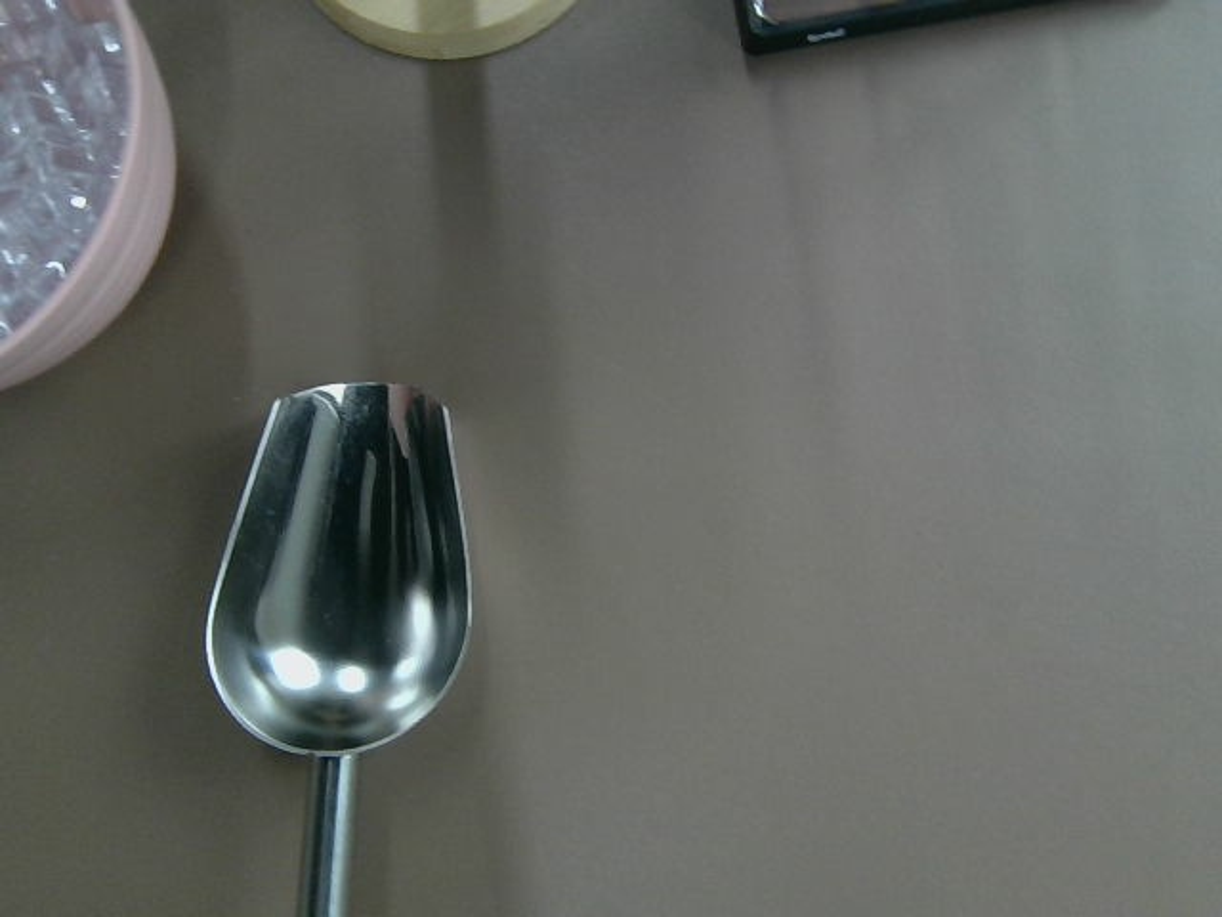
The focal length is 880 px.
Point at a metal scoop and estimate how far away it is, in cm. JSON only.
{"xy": [340, 600], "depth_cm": 34.5}
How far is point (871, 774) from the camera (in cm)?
37.2
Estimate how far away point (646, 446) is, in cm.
38.0
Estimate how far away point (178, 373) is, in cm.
37.7
